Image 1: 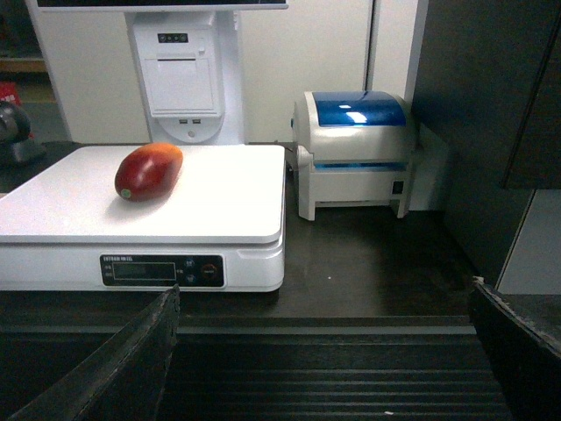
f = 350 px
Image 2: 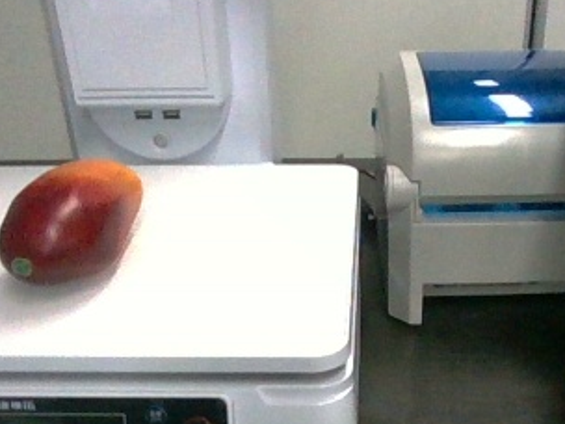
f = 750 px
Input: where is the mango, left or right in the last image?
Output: left
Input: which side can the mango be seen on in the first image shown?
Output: left
